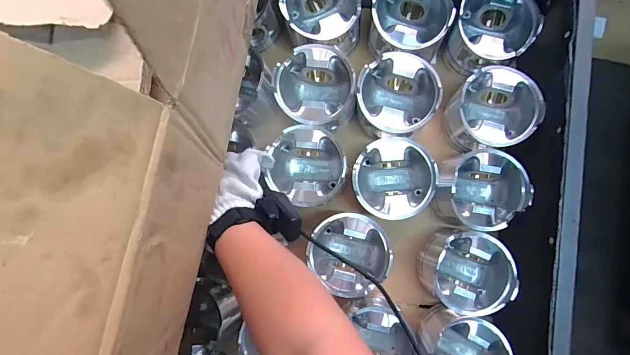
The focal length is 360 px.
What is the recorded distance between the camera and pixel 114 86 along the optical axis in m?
0.193

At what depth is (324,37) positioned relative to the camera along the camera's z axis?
1.700ft

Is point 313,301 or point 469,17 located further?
point 469,17

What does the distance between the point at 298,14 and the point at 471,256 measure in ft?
1.458

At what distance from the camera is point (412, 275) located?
0.553 m

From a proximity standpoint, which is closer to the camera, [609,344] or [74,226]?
[74,226]

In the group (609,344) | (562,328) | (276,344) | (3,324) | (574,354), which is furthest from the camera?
(574,354)

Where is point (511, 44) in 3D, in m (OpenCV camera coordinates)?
(0.293, -0.196, 0.516)

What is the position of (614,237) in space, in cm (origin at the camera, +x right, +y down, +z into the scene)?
(97.1, 19.4, 106.8)

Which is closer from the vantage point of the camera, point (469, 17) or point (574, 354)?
point (469, 17)

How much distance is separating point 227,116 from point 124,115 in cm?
19.5

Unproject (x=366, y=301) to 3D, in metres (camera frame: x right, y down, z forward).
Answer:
(0.075, 0.178, 0.503)

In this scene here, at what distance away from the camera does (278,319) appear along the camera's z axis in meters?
0.306

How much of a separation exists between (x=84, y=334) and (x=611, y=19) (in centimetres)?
143.1

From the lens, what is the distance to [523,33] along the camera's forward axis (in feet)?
1.634

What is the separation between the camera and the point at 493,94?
1.681 feet

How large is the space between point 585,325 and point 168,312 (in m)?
1.528

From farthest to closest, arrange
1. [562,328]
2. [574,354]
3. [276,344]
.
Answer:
[574,354] → [562,328] → [276,344]

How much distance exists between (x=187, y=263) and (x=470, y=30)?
51.6cm

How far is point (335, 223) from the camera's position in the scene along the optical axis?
0.486 metres

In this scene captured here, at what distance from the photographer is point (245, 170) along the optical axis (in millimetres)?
459

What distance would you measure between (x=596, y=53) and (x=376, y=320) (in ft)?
3.788

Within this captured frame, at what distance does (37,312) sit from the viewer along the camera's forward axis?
0.173 m
